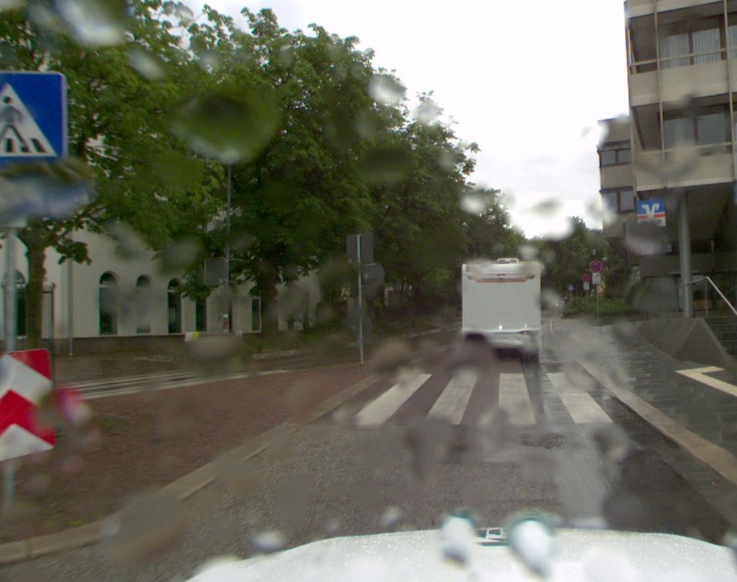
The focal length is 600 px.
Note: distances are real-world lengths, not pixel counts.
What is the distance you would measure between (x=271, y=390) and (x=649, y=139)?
8.41 metres

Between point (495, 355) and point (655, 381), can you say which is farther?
point (495, 355)

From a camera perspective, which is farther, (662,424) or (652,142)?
(662,424)

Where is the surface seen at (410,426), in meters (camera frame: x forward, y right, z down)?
(7.55, 0.57, 1.68)

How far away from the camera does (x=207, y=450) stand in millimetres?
6803

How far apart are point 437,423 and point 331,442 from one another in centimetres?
147

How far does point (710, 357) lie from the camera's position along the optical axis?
1093 centimetres

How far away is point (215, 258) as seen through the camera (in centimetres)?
1940

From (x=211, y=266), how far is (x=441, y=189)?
13.2 meters

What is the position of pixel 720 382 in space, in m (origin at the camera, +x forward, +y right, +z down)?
(8.74, 5.68, 1.47)

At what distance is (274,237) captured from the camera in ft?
69.9

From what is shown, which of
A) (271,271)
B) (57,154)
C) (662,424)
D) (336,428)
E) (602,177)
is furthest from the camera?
(602,177)

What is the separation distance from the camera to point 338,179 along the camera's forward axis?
72.8 ft

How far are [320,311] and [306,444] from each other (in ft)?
107

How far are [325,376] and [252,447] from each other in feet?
22.0

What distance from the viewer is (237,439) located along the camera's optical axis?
287 inches

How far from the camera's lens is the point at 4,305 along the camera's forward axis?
24376 millimetres

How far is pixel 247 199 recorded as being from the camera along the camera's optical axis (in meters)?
21.6

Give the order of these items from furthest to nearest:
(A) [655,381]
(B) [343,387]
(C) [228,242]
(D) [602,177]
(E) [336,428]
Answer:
(D) [602,177], (C) [228,242], (B) [343,387], (A) [655,381], (E) [336,428]

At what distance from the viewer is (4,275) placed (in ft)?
79.8

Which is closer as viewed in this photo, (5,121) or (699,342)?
(5,121)

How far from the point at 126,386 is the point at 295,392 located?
6.37 metres

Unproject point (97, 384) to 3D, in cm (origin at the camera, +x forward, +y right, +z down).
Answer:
(512, -200, 72)
